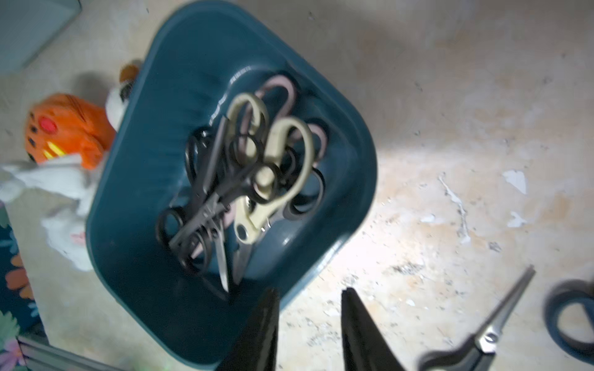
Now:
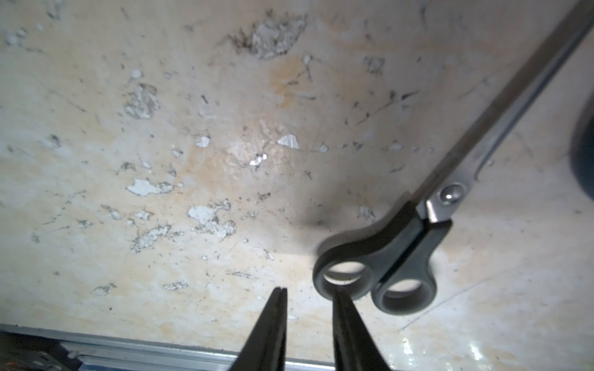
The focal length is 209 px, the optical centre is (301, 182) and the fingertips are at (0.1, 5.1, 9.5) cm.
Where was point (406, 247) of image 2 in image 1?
[472, 365]
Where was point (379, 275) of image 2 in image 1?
out of view
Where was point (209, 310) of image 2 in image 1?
out of view
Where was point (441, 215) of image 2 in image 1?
[488, 348]
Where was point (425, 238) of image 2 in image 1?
[481, 361]
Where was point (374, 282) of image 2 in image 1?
out of view
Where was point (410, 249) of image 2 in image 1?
[474, 367]
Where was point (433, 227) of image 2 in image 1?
[485, 355]
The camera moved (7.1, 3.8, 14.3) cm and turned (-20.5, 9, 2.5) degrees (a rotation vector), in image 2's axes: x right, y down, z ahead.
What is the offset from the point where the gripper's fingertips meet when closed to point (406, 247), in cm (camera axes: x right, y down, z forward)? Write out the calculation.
In image 1: (472, 365)
Lens distortion: small
Without the rotation = (472, 365) rotated by (20.5, -9, -2.5) degrees = (403, 246)
Parallax in x = 403 - 406 = -3 px, too small to triangulate
Depth ≈ 9.0 cm
Right of the camera ≈ 4.5 cm
Down from the camera ≈ 2.6 cm
Offset = (right, down, depth) - fingertips = (4.5, 2.6, 9.0) - (0.1, 5.1, 9.5) = (4.4, -2.5, -0.5) cm
Between the fingers? no
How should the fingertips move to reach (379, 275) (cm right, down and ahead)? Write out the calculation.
In image 1: out of view, so can't triangulate
Depth ≈ 9.7 cm
Right of the camera ≈ 3.6 cm
Down from the camera ≈ 4.0 cm
Offset = (right, down, depth) - fingertips = (3.6, 4.0, 9.7) - (0.1, 5.1, 9.5) = (3.5, -1.1, 0.2) cm
Between the fingers? maybe
